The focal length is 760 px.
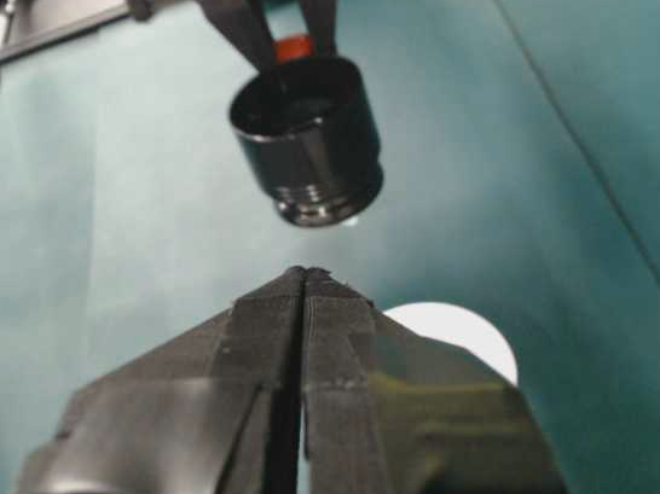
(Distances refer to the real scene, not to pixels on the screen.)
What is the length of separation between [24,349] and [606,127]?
1.324 ft

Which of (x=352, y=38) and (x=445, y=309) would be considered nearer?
(x=445, y=309)

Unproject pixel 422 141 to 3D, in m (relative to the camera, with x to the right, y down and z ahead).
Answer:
(0.062, -0.071, 0.516)

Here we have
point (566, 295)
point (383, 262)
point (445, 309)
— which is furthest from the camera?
point (383, 262)

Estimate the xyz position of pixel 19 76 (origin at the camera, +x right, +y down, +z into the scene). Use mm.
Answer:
(-299, -165, 741)

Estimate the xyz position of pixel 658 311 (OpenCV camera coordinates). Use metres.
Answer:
(0.168, 0.033, 0.382)

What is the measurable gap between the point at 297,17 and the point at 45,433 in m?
0.400

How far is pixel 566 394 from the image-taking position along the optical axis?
1.205 feet

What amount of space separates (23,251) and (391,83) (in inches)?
11.85

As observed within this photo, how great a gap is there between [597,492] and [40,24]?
0.737 meters

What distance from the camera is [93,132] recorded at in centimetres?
64.2

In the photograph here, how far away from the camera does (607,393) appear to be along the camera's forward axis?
36.1cm

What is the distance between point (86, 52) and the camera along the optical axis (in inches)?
28.83

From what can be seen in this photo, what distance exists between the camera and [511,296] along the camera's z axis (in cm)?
41.4

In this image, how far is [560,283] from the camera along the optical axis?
41.0cm

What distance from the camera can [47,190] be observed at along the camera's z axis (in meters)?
0.609

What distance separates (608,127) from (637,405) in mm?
195

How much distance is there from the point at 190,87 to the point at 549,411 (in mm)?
415

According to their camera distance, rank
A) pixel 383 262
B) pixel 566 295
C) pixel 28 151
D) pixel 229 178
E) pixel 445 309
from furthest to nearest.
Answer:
1. pixel 28 151
2. pixel 229 178
3. pixel 383 262
4. pixel 566 295
5. pixel 445 309

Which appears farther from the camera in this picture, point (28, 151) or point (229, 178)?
point (28, 151)

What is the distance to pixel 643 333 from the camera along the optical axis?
14.79 inches

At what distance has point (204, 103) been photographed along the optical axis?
24.41 inches
